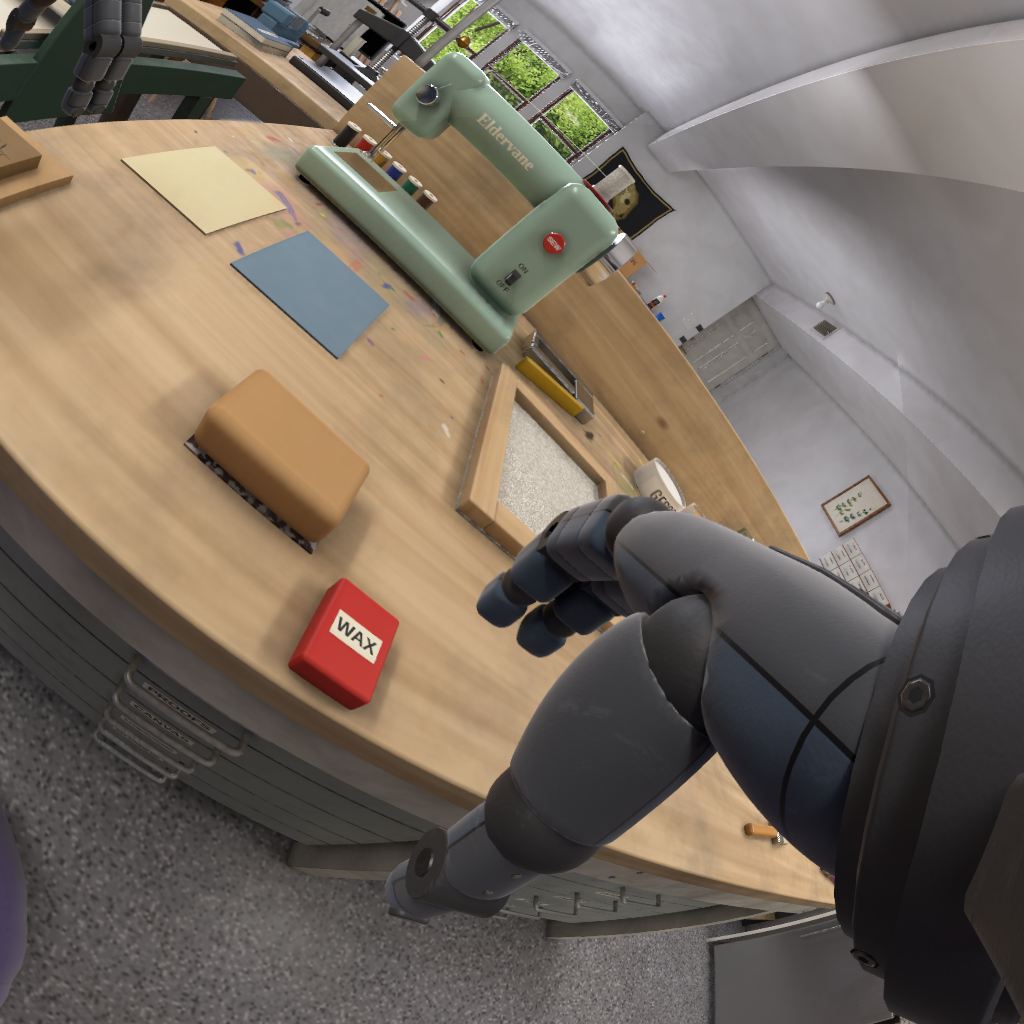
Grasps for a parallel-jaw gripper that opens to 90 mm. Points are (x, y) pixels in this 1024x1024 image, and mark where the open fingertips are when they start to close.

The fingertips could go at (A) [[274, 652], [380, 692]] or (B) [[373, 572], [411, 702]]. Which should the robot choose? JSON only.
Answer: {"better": "A", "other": "slips"}

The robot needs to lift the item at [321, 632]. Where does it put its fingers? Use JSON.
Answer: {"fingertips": [[292, 609], [385, 678]]}

